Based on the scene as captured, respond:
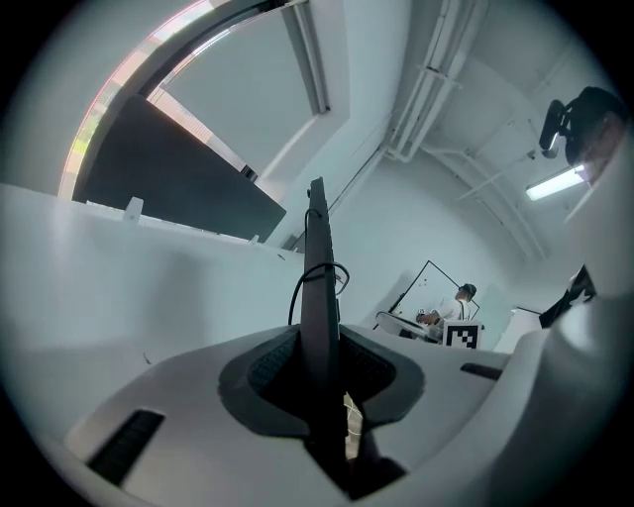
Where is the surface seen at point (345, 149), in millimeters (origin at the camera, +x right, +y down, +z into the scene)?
(234, -832, 1043)

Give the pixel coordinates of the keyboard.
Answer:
(317,287)

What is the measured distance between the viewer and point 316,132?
0.79m

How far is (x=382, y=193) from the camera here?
2.05 meters

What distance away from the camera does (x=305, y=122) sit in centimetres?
77.4

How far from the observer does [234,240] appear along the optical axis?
61.8cm

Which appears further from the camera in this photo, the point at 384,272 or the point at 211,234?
the point at 384,272

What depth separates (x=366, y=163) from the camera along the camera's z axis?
1.80 meters

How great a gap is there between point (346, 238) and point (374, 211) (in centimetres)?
59.0

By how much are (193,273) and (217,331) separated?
152 mm

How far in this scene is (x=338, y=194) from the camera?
5.766ft

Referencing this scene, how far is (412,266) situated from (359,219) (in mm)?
1091

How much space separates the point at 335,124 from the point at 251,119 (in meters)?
0.54

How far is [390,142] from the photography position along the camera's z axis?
1674 millimetres

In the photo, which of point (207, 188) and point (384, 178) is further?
point (384, 178)

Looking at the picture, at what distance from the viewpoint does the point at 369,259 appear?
2108mm

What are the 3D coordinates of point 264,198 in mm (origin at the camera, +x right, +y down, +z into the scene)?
(-219, -233, 601)

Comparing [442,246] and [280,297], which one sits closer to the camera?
[280,297]
